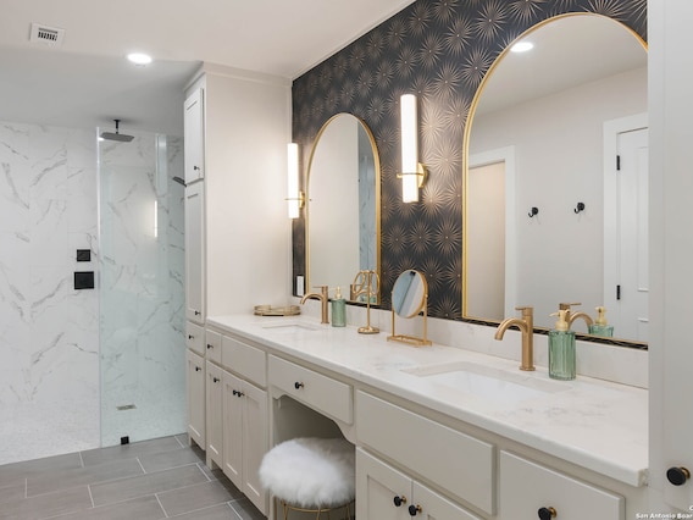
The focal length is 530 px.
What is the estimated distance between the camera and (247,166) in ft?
10.3

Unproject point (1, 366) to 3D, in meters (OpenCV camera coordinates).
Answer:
(-2.61, 0.81, 4.05)

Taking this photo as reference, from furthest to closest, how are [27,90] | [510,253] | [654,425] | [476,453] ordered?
1. [27,90]
2. [510,253]
3. [476,453]
4. [654,425]

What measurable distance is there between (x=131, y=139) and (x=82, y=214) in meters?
0.82

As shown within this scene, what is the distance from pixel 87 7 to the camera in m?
2.29

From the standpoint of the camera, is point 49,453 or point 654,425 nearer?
point 654,425

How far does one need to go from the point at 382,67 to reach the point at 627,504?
82.6 inches

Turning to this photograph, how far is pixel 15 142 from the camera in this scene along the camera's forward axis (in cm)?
410

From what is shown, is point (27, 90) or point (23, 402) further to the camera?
point (23, 402)

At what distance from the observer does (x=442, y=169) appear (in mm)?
2126

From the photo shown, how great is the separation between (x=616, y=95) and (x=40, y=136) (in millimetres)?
4169

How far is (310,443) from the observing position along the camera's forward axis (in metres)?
2.06

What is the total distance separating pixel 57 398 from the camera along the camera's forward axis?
13.8ft

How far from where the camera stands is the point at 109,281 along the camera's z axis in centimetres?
370

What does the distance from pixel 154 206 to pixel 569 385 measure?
3.31m

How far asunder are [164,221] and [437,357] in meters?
2.80

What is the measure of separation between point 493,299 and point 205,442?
2.01 meters

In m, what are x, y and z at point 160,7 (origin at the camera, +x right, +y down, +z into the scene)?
(-0.81, -1.09, 2.31)

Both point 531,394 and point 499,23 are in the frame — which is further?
point 499,23

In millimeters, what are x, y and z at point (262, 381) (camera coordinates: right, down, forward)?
(-356, 518, 2268)

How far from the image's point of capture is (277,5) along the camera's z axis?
2.30m

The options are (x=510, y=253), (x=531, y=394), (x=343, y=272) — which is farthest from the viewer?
(x=343, y=272)

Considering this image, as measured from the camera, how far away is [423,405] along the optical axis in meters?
1.33
